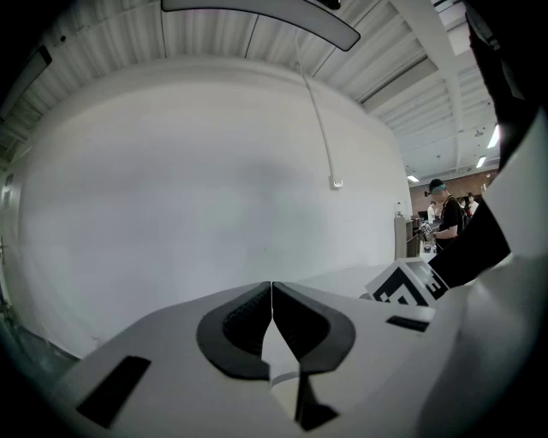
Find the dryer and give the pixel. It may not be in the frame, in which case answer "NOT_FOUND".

NOT_FOUND

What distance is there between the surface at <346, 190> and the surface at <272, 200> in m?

0.525 meters

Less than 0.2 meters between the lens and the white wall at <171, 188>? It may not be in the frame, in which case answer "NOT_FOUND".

nope

